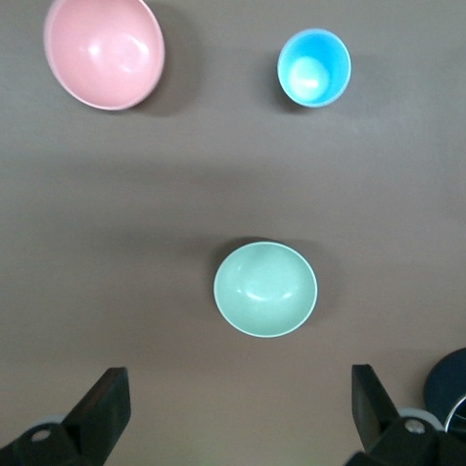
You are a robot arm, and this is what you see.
1. From the end effector's own viewpoint, up or down to point at the blue bowl located at x=313, y=62? Tell me briefly.
Shift up, then it points at the blue bowl located at x=313, y=62.
2. Can you confirm the green bowl located at x=265, y=284 lies to the right of the end effector?
Yes.
3. How far ahead of the fingertips is the blue bowl located at x=313, y=62, measured along the gripper's pointing direction in m? Tell me briefly.
0.323 m more.
